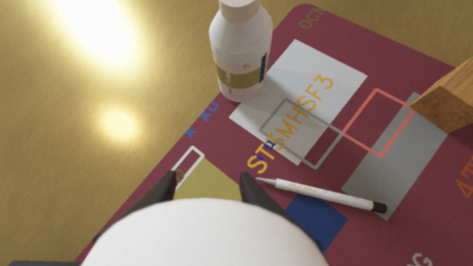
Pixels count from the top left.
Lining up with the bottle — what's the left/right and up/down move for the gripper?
Right 2.5 centimetres, up 7.6 centimetres
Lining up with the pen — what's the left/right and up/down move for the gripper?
Right 11.0 centimetres, down 5.5 centimetres
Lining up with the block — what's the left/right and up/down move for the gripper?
Right 20.3 centimetres, up 3.2 centimetres
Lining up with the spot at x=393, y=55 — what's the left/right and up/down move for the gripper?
Right 19.8 centimetres, up 6.6 centimetres
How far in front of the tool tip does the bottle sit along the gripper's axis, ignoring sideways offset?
8.6 centimetres
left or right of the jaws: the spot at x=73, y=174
Left
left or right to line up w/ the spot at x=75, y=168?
Left
